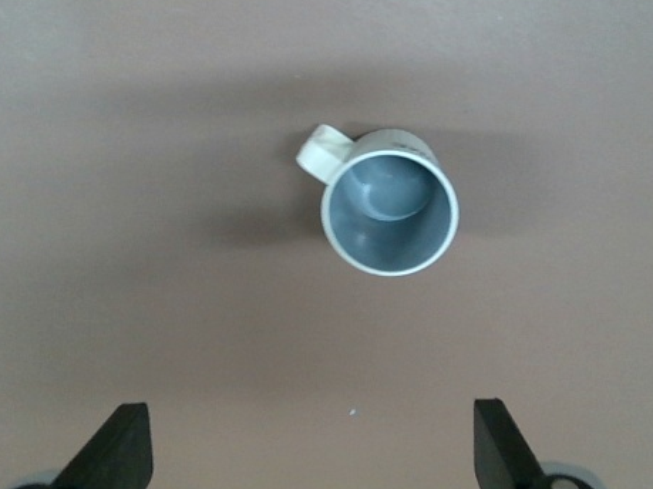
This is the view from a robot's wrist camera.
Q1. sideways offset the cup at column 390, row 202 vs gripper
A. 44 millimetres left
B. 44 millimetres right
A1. B

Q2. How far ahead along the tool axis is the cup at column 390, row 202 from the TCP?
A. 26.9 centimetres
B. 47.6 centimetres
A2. A

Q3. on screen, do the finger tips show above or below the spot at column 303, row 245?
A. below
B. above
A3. A

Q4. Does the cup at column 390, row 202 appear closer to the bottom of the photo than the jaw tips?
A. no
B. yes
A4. A

